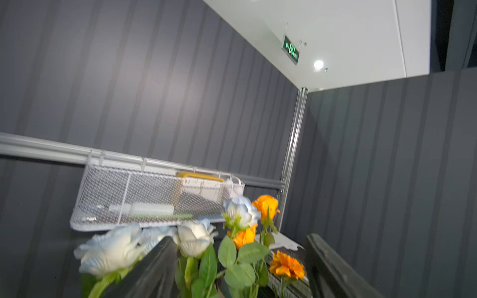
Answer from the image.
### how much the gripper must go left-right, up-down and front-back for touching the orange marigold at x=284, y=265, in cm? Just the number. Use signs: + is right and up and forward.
(+10.0, -28.8, +15.5)

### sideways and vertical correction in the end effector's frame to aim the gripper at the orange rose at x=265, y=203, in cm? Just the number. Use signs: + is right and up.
(+7.5, -23.8)

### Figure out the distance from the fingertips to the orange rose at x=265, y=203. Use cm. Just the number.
37.3

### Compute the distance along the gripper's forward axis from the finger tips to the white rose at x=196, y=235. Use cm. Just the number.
12.8

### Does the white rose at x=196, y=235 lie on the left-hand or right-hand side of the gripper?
left

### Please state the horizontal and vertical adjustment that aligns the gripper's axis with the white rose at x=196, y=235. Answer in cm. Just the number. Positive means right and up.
(-7.0, -16.1)

